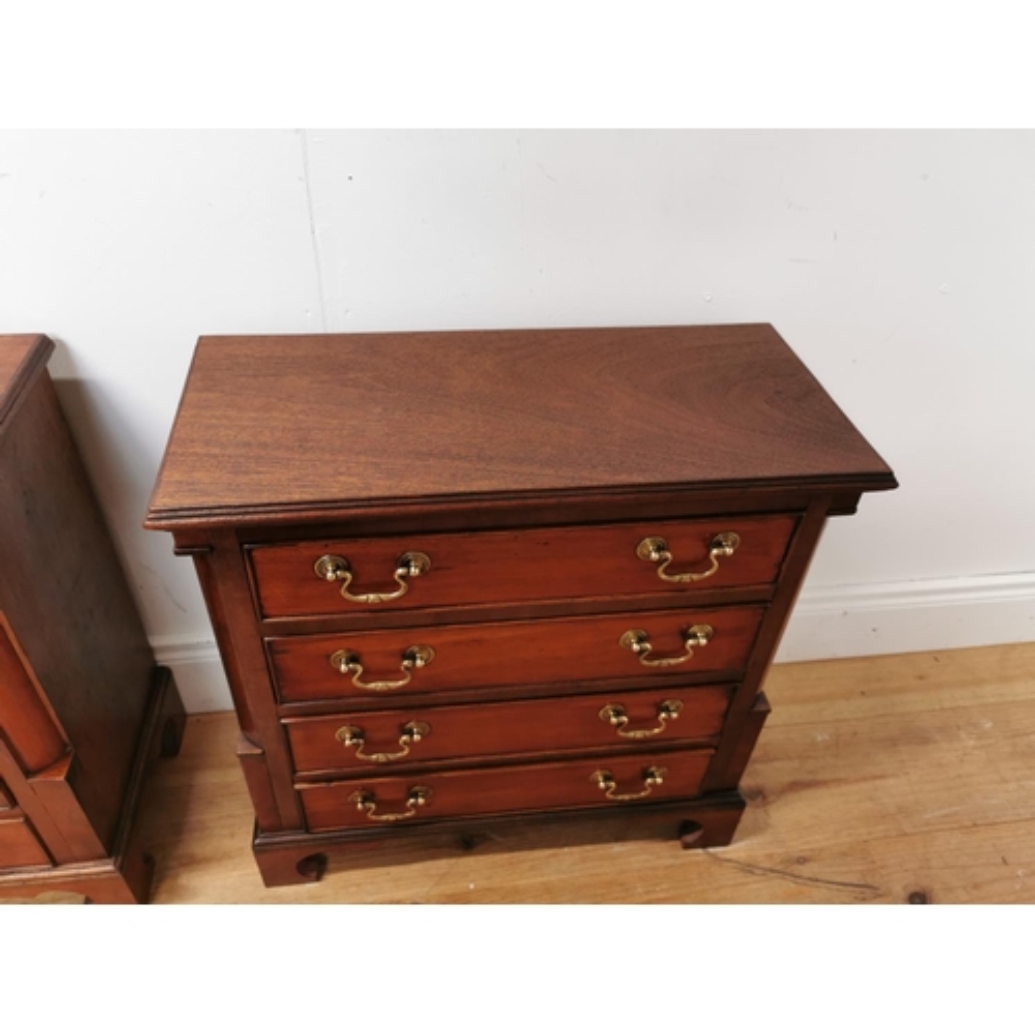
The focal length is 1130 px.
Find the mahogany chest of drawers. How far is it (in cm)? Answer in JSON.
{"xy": [501, 574], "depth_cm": 112.9}
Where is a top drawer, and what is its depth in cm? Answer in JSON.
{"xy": [518, 566], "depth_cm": 112.6}
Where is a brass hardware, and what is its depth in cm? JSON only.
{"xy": [400, 576], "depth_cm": 109.5}
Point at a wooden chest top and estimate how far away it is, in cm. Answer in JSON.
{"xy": [495, 419], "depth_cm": 113.4}
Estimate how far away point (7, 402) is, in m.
1.137
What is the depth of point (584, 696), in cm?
127.5
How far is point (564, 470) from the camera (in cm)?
107.2
